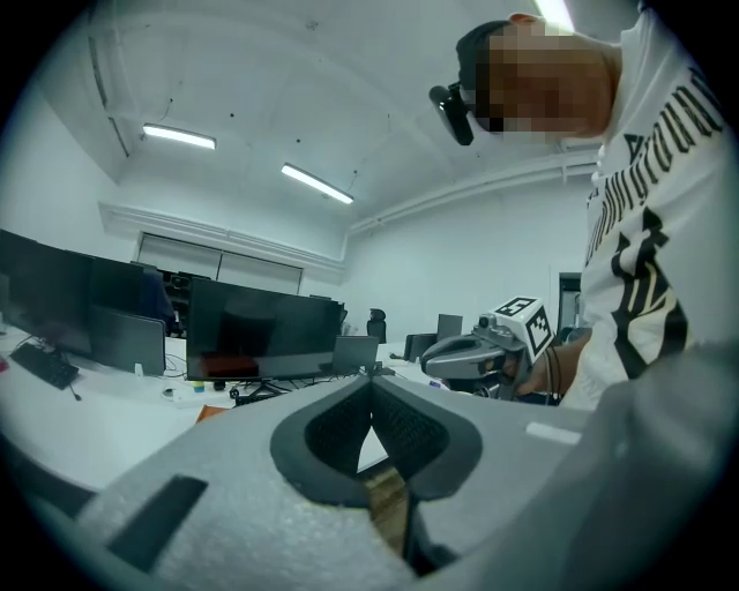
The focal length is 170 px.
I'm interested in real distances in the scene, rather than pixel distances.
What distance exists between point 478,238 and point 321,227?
329.5cm

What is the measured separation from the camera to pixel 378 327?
235.0cm

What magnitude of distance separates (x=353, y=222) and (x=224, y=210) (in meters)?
2.913

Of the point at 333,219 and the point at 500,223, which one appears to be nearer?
the point at 500,223

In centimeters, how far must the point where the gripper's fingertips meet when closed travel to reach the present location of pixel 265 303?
63.7

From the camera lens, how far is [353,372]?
3.518 ft

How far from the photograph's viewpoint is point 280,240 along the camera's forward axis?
11.140 ft

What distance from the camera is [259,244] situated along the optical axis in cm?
293.4

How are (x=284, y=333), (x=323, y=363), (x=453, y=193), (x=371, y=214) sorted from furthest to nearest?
(x=371, y=214), (x=453, y=193), (x=323, y=363), (x=284, y=333)

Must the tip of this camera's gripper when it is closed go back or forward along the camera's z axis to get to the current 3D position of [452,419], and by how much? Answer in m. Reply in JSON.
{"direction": "back", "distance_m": 0.050}

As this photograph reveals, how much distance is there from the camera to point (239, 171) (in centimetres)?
249.1

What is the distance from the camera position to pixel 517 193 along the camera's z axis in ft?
5.711

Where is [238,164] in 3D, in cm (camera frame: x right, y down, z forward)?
(-239.0, -232.9, 232.1)

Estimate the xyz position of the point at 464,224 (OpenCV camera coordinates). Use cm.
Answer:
(141.9, -99.5, 231.0)

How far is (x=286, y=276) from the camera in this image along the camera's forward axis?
3.833 meters

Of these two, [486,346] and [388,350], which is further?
[388,350]

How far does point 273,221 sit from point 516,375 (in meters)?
4.122

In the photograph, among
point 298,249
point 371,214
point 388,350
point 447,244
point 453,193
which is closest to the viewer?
point 388,350

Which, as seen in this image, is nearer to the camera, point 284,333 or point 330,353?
point 284,333

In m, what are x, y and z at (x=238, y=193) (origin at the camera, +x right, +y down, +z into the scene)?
(-2.620, -1.972, 2.747)

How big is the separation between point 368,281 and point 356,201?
1.767 meters

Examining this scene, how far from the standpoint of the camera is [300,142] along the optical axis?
210.6 cm

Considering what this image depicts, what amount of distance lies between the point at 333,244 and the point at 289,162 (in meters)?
2.069

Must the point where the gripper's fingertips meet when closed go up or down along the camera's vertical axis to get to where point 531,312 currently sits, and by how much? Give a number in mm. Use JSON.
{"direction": "up", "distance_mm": 26}

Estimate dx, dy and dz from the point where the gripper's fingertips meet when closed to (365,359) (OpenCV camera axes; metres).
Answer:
(-0.032, 0.405, 1.014)

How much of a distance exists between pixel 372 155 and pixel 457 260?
2.067m

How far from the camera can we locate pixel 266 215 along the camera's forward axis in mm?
3160
